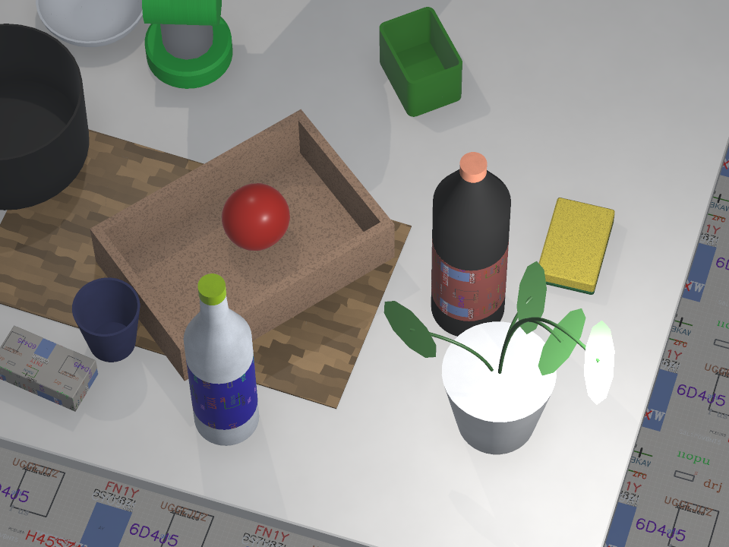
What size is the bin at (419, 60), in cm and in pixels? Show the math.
Physical size ≈ 12.4 cm
Edges: (397, 17), (444, 106)
Size in pixels = √((444 − 397)² + (106 − 17)²) = 101 px
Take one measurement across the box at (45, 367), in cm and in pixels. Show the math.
Physical size ≈ 6.4 cm
Edges: (34, 394), (56, 343)
Size in pixels = √((56 − 34)² + (394 − 343)²) = 56 px
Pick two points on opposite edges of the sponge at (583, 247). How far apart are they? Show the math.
Physical size ≈ 7.3 cm
Edges: (546, 237), (605, 254)
Size in pixels = √((605 − 546)² + (254 − 237)²) = 61 px
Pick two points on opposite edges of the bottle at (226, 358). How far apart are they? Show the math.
Physical size ≈ 7.4 cm
Edges: (186, 362), (253, 356)
Size in pixels = √((253 − 186)² + (362 − 356)²) = 67 px
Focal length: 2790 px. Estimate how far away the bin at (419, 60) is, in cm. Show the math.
Depth = focal length × physical size ÷ size in pixels = 2790 × 12.4 ÷ 101 = 342.5 cm
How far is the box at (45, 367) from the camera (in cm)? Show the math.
Depth = focal length × physical size ÷ size in pixels = 2790 × 6.4 ÷ 56 = 318.9 cm
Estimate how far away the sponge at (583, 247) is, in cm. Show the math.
Depth = focal length × physical size ÷ size in pixels = 2790 × 7.3 ÷ 61 = 333.9 cm
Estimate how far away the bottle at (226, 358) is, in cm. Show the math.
Depth = focal length × physical size ÷ size in pixels = 2790 × 7.4 ÷ 67 = 308.1 cm
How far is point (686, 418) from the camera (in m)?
4.300
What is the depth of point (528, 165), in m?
3.436
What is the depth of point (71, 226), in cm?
339.6
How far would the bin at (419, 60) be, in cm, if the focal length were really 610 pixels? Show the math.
Depth = focal length × physical size ÷ size in pixels = 610 × 12.4 ÷ 101 = 74.9 cm
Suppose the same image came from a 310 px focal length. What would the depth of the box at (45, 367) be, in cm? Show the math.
Depth = focal length × physical size ÷ size in pixels = 310 × 6.4 ÷ 56 = 35.4 cm
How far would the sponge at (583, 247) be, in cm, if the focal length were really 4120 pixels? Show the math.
Depth = focal length × physical size ÷ size in pixels = 4120 × 7.3 ÷ 61 = 493.0 cm
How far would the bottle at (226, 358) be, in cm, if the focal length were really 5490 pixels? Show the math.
Depth = focal length × physical size ÷ size in pixels = 5490 × 7.4 ÷ 67 = 606.4 cm
